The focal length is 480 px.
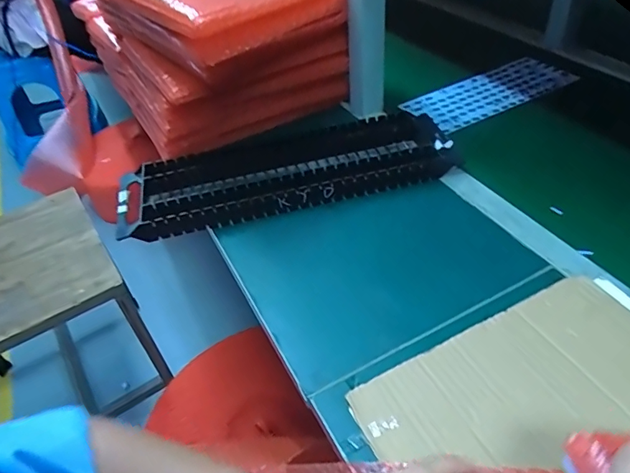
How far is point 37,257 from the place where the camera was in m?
1.03

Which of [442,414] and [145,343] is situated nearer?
[442,414]

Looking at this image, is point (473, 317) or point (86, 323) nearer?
point (473, 317)

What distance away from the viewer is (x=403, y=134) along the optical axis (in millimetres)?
708

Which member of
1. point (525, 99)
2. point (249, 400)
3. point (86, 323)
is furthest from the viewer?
point (86, 323)

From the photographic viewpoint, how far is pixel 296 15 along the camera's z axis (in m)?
0.64

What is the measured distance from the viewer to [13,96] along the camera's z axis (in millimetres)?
2139

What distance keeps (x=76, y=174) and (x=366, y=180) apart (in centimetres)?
145.8

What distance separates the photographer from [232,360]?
1.08m

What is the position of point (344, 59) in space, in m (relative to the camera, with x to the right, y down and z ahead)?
(0.047, -0.281, 0.756)

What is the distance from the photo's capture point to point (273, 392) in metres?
1.02

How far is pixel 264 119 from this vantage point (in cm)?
76.1

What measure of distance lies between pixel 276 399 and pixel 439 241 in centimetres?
59.5

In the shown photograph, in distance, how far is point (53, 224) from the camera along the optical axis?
43.67 inches

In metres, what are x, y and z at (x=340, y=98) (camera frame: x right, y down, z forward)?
(0.044, -0.235, 0.811)

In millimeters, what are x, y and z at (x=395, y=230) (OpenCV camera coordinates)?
(102, -7, 603)

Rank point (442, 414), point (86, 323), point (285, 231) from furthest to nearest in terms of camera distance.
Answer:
point (86, 323), point (285, 231), point (442, 414)

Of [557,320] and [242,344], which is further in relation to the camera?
[242,344]

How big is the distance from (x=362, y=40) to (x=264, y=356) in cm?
68.0

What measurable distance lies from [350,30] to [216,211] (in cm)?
35.4

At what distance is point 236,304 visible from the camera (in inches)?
77.58

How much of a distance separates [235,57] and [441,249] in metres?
0.35

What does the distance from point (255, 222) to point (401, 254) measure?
19.1 centimetres
